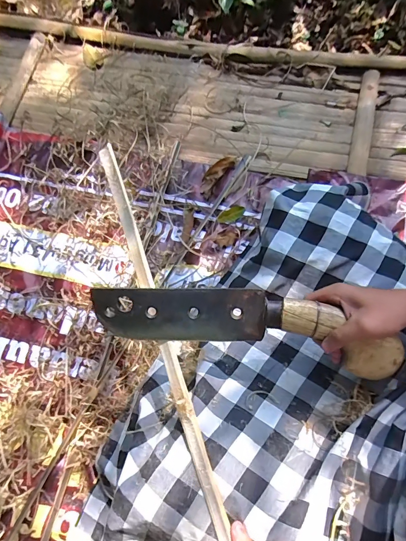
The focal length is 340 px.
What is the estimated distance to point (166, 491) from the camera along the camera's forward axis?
0.365 metres

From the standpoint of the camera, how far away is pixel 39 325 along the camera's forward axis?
2.263 feet

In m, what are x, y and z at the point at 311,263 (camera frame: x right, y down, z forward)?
(0.152, -0.008, 0.461)

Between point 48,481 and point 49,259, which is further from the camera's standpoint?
point 49,259

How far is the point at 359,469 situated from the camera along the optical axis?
36.8cm

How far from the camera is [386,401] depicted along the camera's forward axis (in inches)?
14.91

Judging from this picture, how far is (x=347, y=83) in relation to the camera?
82.7 cm

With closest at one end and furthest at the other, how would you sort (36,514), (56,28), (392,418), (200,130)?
(392,418)
(36,514)
(200,130)
(56,28)

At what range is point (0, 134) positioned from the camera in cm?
87.3

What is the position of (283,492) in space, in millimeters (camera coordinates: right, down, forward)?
(94, 260, 362)

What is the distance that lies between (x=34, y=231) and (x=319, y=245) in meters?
0.614

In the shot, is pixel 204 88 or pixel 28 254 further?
pixel 204 88

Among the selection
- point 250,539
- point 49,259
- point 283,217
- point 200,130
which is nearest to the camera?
point 250,539

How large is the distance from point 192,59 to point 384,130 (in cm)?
50.6

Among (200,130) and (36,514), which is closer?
(36,514)

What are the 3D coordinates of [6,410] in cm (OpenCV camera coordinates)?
(-36.6, 26.3, 62.3)

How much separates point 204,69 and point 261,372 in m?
0.775

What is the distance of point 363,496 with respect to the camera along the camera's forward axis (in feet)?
1.148

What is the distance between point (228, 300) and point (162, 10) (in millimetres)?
1675

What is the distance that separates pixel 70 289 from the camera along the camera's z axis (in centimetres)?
70.0

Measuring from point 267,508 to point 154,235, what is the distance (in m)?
0.544

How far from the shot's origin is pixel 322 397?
1.428ft

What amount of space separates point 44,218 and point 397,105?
0.833 metres
